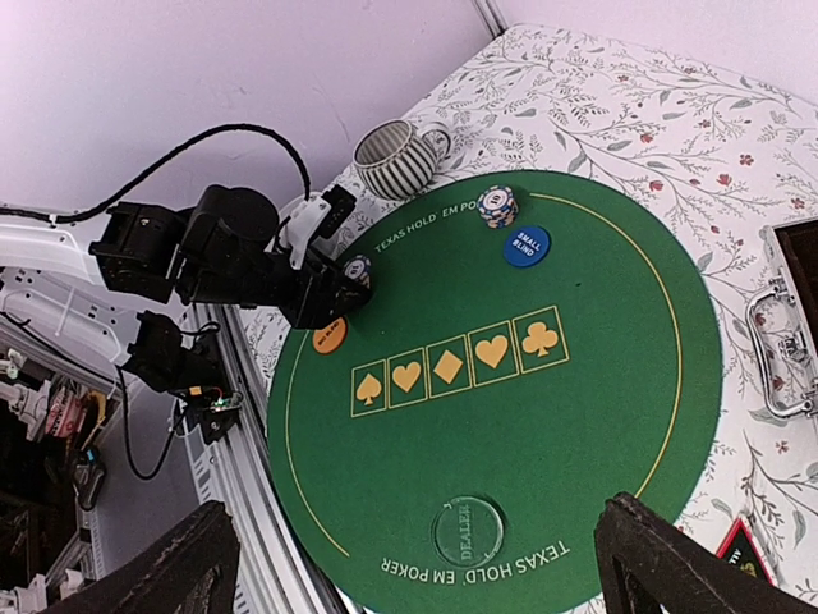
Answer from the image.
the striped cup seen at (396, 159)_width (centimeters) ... 11.9
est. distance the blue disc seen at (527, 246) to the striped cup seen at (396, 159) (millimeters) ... 190
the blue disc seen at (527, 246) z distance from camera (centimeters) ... 42.3
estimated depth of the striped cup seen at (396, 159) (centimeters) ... 49.8
